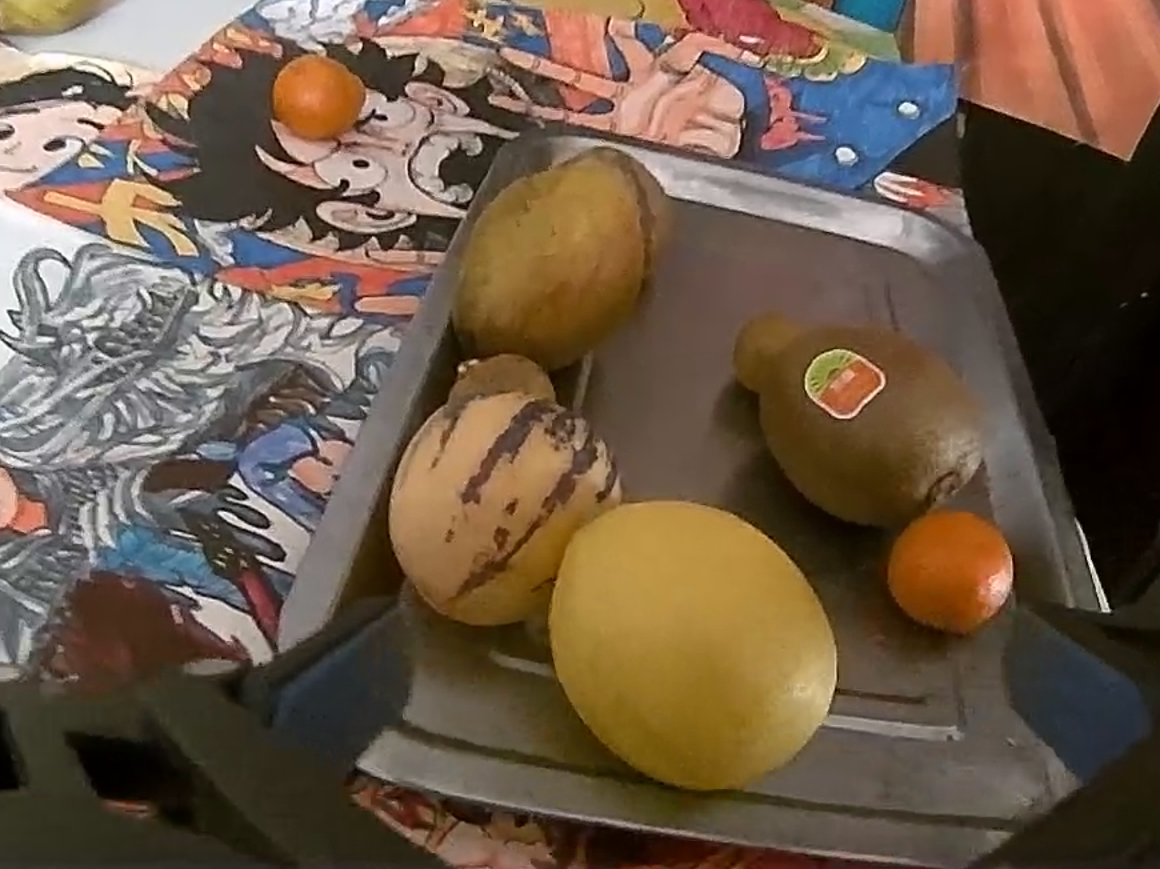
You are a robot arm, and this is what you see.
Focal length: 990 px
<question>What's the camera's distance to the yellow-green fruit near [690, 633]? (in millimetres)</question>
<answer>179</answer>
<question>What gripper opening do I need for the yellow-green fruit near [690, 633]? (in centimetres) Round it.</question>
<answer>5</answer>
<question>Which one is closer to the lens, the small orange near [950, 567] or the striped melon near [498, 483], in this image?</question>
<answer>striped melon</answer>
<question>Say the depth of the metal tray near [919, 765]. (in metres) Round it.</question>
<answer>0.22</answer>
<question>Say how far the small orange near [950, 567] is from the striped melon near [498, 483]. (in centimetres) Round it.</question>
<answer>12</answer>
